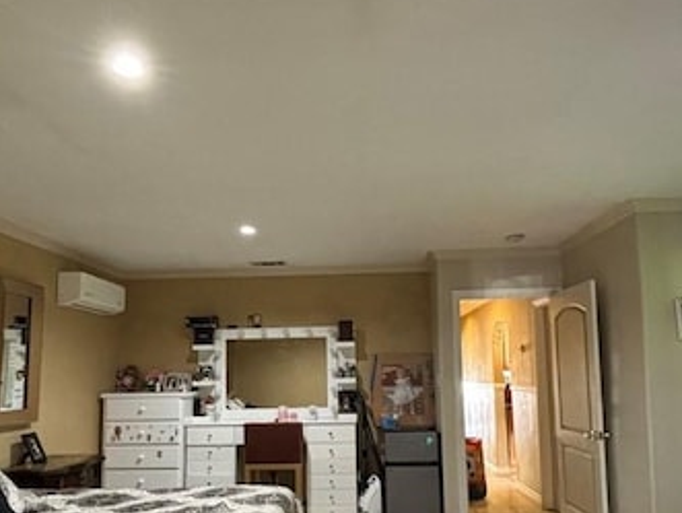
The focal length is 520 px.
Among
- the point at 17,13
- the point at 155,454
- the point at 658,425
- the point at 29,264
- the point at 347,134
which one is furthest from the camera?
the point at 155,454

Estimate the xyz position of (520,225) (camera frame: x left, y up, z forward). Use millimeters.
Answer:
(-1359, 194, 4059)

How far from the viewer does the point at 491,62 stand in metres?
1.96

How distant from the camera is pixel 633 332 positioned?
11.3 feet

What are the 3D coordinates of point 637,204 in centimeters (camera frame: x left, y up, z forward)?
(-192, 30, 349)

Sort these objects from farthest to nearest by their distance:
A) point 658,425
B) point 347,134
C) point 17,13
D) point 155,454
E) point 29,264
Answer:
point 155,454 → point 29,264 → point 658,425 → point 347,134 → point 17,13

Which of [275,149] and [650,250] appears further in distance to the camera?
[650,250]

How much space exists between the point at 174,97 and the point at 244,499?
198cm

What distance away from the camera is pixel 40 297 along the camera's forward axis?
3.92 m

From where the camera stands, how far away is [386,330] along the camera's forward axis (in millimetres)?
5317

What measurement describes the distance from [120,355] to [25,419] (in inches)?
69.7

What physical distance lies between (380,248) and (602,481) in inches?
98.7

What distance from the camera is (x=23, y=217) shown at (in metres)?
3.59

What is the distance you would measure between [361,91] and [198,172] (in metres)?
1.15

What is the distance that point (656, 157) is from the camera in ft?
9.34

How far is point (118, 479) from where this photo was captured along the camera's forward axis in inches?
181

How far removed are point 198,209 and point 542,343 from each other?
373cm

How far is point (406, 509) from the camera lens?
4.36m

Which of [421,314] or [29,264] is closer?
[29,264]

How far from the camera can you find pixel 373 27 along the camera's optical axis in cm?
176

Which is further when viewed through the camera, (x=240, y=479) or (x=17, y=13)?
(x=240, y=479)

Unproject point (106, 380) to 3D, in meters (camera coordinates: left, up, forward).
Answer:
(2.38, -1.28, 5.01)

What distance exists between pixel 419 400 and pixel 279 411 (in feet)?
4.64
